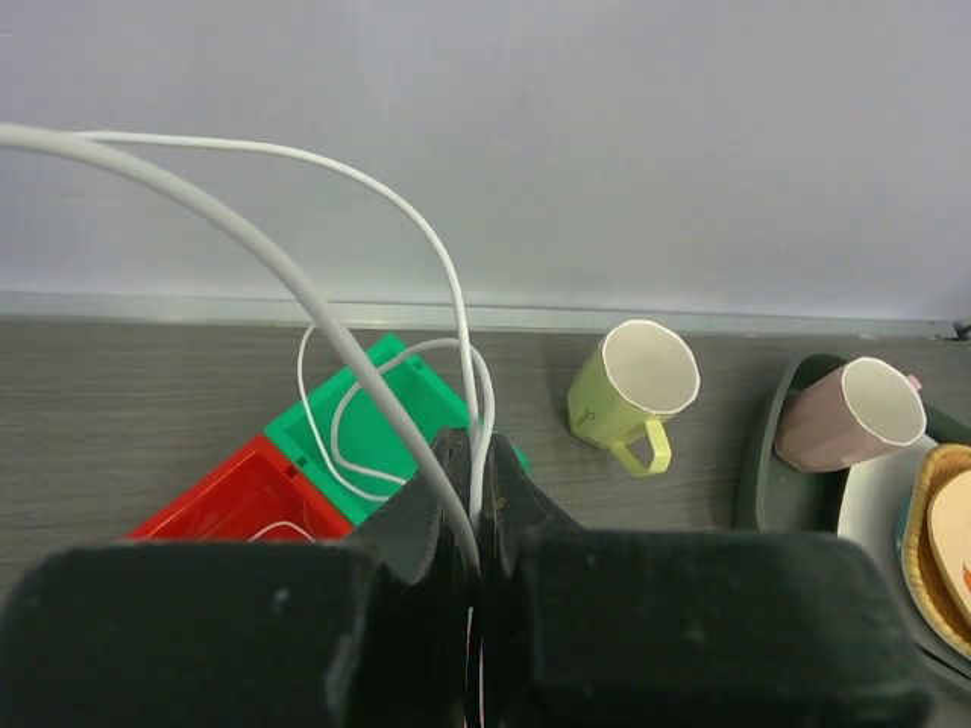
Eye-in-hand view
Say the depth of the yellow-green mug.
A. 0.504 metres B. 0.336 metres
Answer: A
Would a 0.04 metres slot accommodate the yellow-green mug widthwise?
A. No B. Yes
Answer: A
